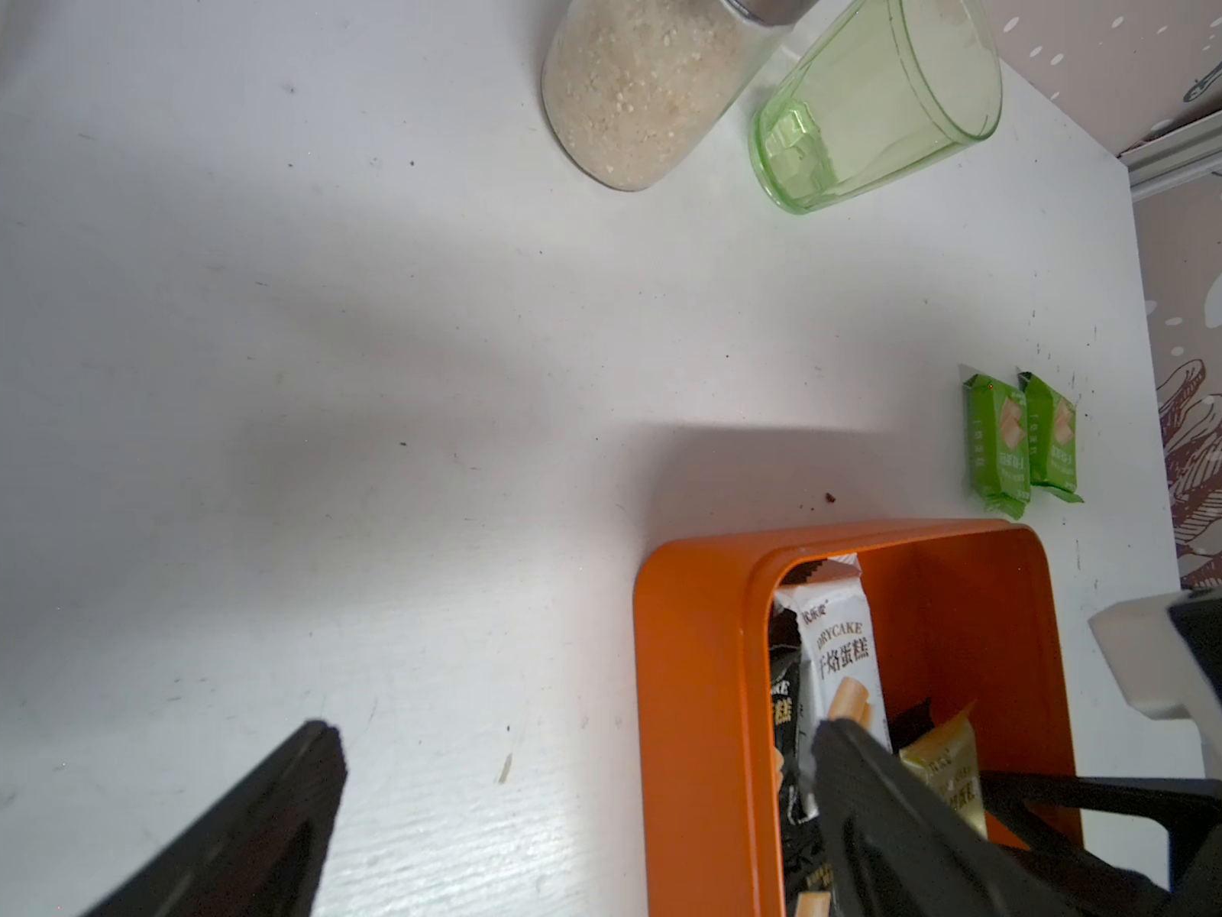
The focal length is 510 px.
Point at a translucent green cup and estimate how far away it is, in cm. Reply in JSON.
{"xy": [887, 97], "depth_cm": 19.2}
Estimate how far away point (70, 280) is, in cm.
12.5
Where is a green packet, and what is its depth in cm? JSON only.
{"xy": [1050, 409], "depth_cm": 35.2}
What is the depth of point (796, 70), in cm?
22.3
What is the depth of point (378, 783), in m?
0.14
